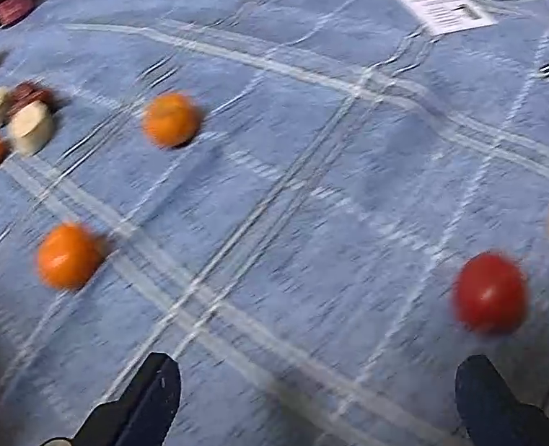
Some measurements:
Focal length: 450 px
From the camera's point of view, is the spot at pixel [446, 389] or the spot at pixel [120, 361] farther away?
The spot at pixel [120, 361].

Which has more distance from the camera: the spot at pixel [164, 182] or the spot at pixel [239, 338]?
The spot at pixel [164, 182].

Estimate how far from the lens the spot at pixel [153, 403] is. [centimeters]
9 cm.

